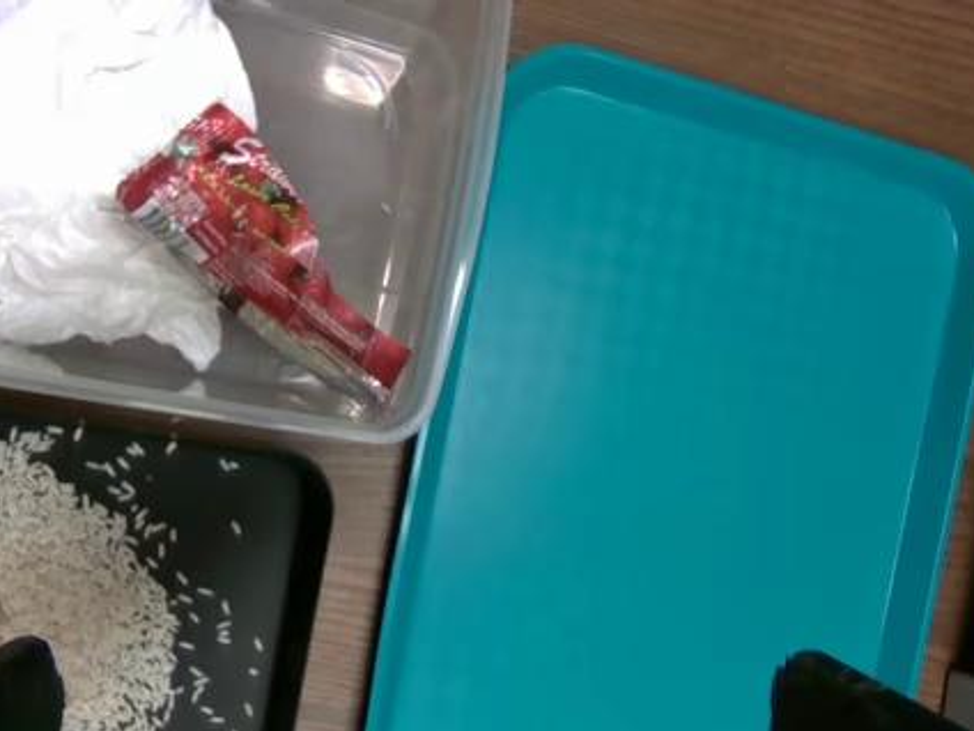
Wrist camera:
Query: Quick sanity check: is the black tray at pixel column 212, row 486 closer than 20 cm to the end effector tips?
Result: no
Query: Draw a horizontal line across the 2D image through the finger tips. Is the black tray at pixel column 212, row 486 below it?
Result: no
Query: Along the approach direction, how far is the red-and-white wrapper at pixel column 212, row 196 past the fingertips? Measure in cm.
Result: 23.0
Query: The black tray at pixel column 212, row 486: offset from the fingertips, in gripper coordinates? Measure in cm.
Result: 9.3 to the left, 10.4 down, 21.8 forward
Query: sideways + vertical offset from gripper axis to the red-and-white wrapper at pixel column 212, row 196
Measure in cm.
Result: 8.1 to the left, 2.1 up
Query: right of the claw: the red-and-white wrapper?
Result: no
